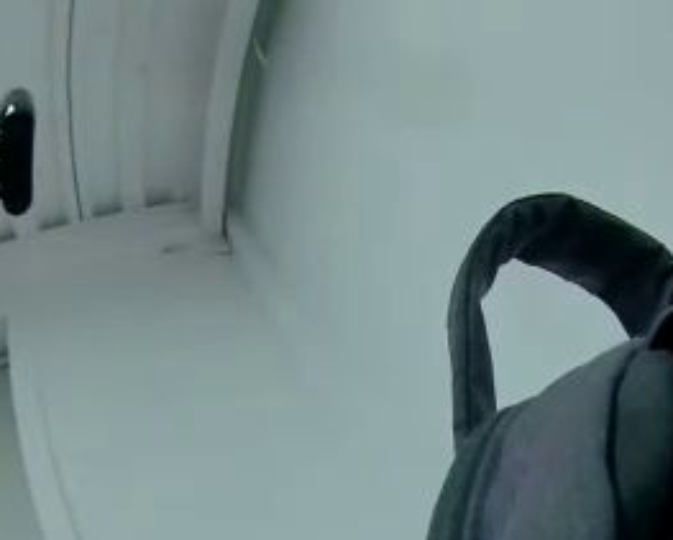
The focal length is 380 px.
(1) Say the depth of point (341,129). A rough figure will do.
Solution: I'd estimate 51 in.
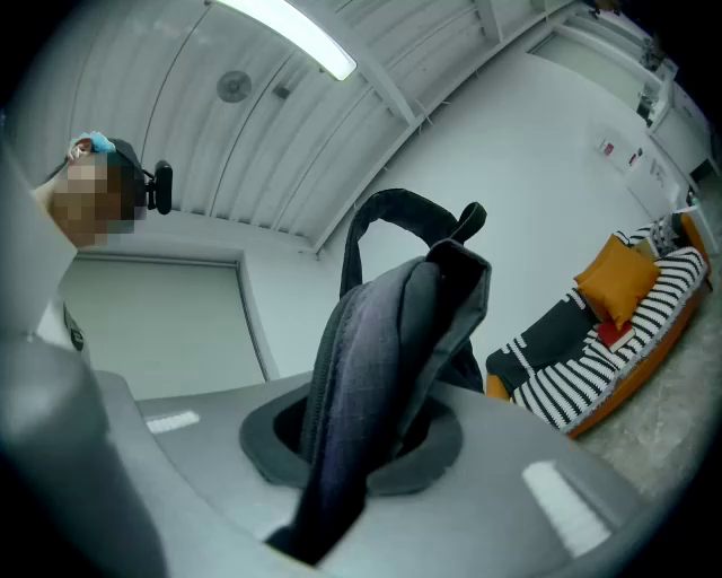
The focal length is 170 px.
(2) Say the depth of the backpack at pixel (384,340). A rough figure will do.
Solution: I'd estimate 3 in.
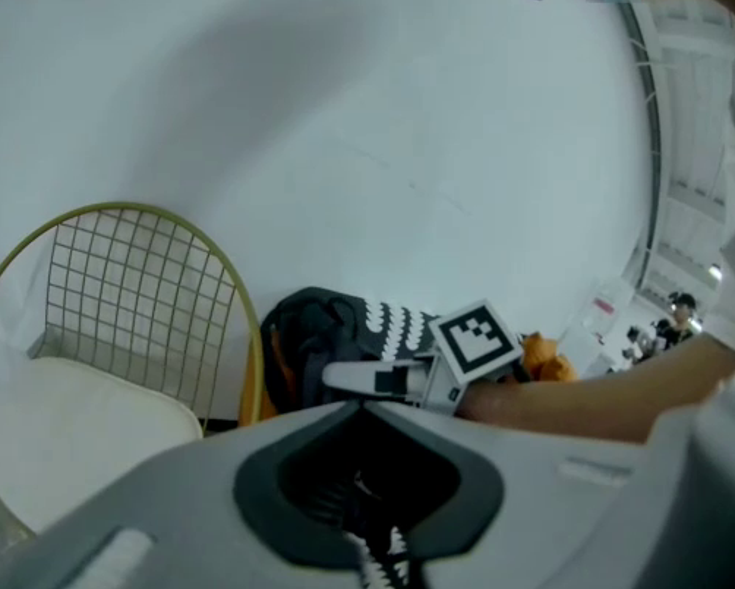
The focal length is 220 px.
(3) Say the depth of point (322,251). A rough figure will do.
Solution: I'd estimate 18 in.
